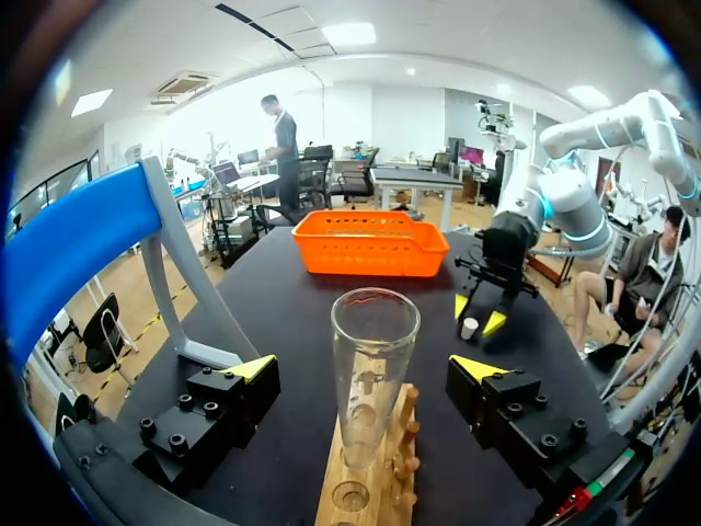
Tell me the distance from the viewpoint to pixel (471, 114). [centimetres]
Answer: About 390.3 cm
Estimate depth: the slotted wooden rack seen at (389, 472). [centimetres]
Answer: About 14.7 cm
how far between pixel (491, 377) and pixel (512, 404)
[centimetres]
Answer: About 1.5 cm
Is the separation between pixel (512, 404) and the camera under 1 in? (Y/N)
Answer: N
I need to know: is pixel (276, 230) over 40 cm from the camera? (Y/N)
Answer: Y
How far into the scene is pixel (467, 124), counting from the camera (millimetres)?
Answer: About 4050 mm
